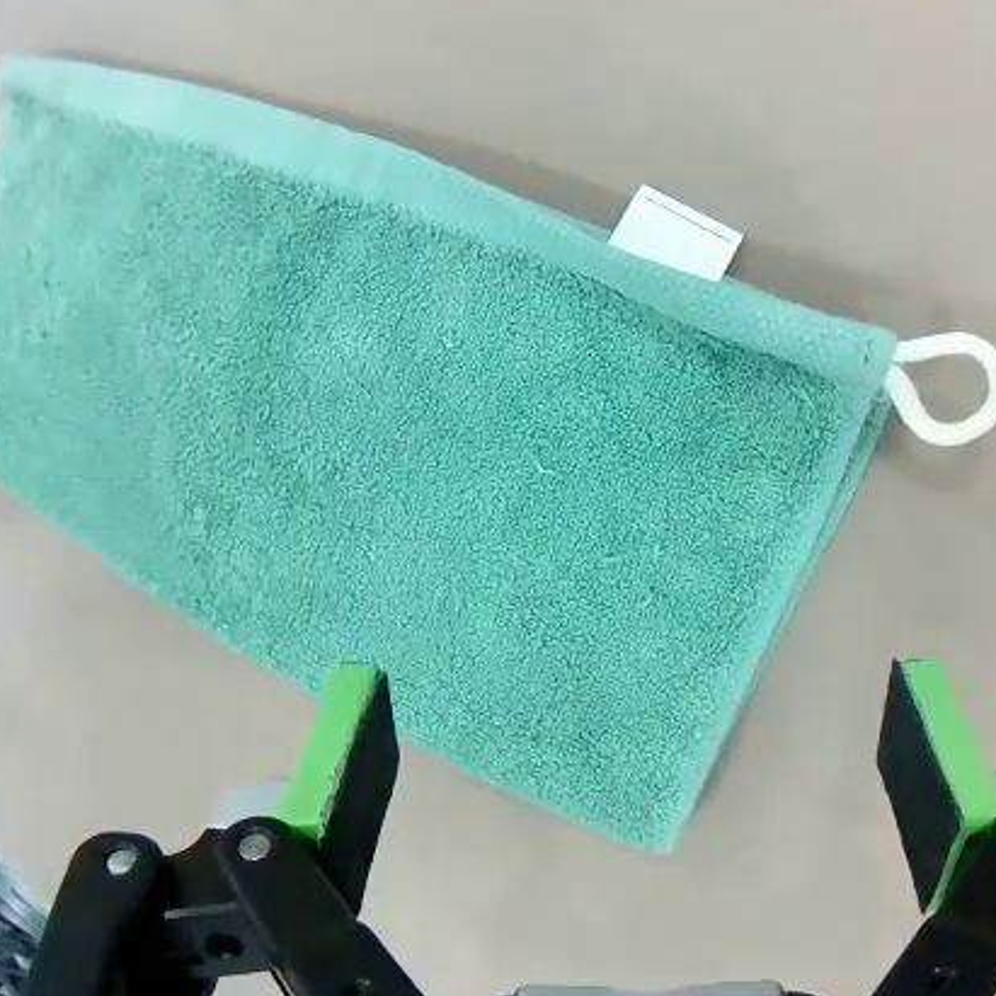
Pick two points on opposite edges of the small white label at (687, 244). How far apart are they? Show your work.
True size ≈ 3.1 cm
Edge pixels: (627, 214), (729, 265)
Size in the image = √((729 − 627)² + (265 − 214)²) = 114 px
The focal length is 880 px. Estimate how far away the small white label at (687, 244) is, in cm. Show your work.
Depth = focal length × true size ÷ size in the image = 880 × 3.1 ÷ 114 = 23.9 cm
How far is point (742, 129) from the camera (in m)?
0.226
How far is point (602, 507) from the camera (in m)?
0.242
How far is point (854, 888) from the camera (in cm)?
24.6
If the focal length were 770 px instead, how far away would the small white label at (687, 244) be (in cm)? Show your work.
Depth = focal length × true size ÷ size in the image = 770 × 3.1 ÷ 114 = 20.9 cm
